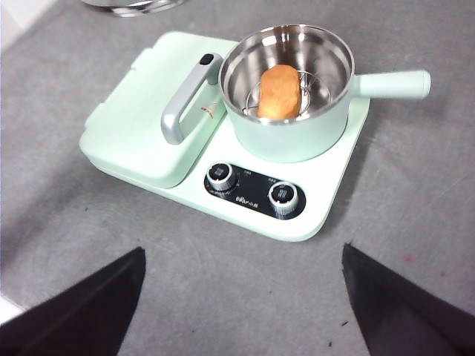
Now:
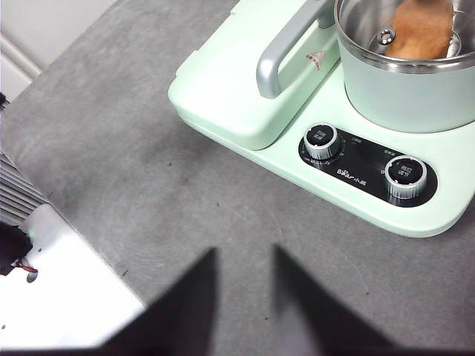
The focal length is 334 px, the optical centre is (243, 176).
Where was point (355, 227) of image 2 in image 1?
[256, 241]
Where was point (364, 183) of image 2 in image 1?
[256, 205]
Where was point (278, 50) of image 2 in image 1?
[178, 106]
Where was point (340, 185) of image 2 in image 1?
[239, 209]
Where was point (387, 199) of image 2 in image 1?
[274, 215]
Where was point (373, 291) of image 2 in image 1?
[274, 289]
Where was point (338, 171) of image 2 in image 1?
[237, 198]
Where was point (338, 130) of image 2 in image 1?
[232, 166]
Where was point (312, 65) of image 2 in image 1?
[207, 115]
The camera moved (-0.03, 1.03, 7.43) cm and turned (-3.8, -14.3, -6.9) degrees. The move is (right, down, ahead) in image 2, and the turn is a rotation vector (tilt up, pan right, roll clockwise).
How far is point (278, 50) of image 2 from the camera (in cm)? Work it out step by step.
Match in image 1: (178, 106)
Lens distortion: small
Without the rotation = (178, 106) rotated by (3.8, 14.3, 6.9) degrees = (272, 81)
Shift in y = 81 − 50 = 31 px
Pixels from centre = 81 − 176 = -95 px
Depth = (focal length × move down − pixels from centre × move ahead) ÷ shift = (334 × 1.03 − (-95) × 7.43) ÷ 31 = (344.02 − (-705.85)) ÷ 31 = 1049.87 ÷ 31 = 33.9 cm
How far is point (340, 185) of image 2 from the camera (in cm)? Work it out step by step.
Match in image 1: (239, 209)
Lens distortion: small
Without the rotation = (239, 209) rotated by (3.8, 14.3, 6.9) degrees = (321, 192)
Shift in x = 321 − 340 = -19 px
Pixels from centre = 321 − 243 = 78 px
Depth = (focal length × move right − pixels from centre × move ahead) ÷ shift = (334 × (-0.03) − 78 × 7.43) ÷ (-19) = (-10.02 − 579.54) ÷ (-19) = -589.56 ÷ (-19) = 31.0 cm
